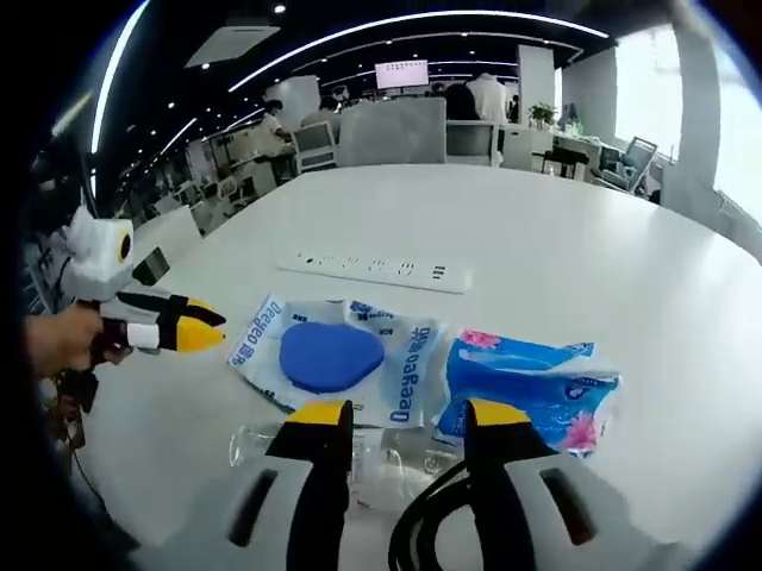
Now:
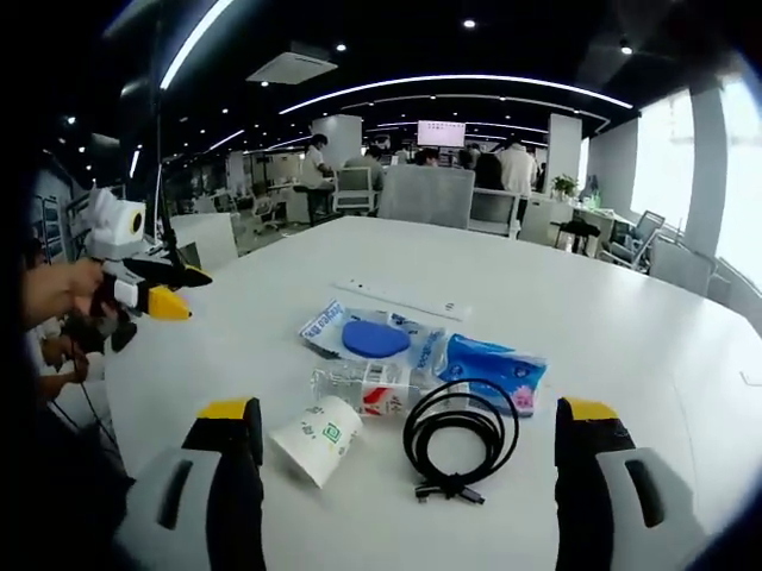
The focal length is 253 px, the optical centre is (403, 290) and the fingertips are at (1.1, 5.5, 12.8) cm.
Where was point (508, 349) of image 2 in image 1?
[554, 355]
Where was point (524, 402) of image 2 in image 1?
[582, 439]
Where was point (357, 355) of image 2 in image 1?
[302, 391]
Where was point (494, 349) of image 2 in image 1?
[530, 361]
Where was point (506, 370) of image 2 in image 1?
[552, 392]
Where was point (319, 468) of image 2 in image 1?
out of view
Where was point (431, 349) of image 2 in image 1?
[419, 369]
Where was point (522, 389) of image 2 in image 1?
[578, 419]
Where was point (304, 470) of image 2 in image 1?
out of view
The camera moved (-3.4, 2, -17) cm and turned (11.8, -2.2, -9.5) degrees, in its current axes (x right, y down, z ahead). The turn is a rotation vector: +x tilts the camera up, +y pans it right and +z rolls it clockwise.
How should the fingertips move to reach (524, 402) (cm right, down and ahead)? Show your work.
In image 1: (582, 439)
Lens distortion: too large to triangulate
Estimated depth ≈ 27.1 cm
Right of the camera ≈ 15.2 cm
Down from the camera ≈ 14.2 cm
Offset = (right, down, depth) − fingertips = (15.2, 14.2, 27.1) − (1.1, 5.5, 12.8) = (14.1, 8.7, 14.3) cm
Between the fingers? no
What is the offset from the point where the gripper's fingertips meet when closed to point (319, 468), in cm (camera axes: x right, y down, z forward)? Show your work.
In image 1: out of view, so can't triangulate
Estimated depth ≈ 16.9 cm
Right of the camera ≈ -7.3 cm
Down from the camera ≈ 15.4 cm
Offset = (right, down, depth) − fingertips = (-7.3, 15.4, 16.9) − (1.1, 5.5, 12.8) = (-8.4, 9.9, 4.1) cm
Between the fingers? no
